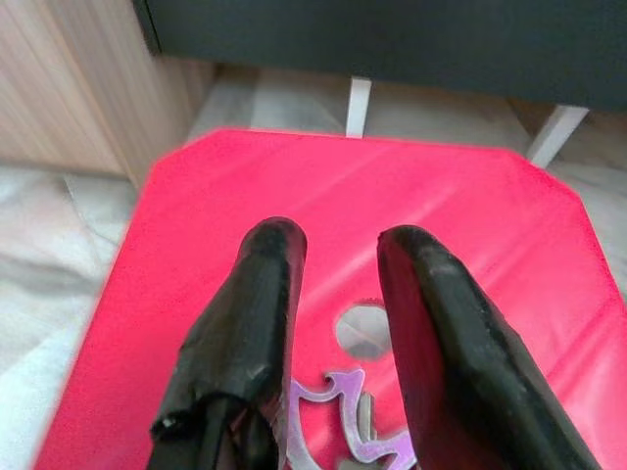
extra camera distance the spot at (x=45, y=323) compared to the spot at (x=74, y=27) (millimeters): 130
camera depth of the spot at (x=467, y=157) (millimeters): 255
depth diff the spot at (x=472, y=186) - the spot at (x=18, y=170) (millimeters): -556
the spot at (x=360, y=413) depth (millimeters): 151
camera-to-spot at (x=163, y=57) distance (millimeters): 701
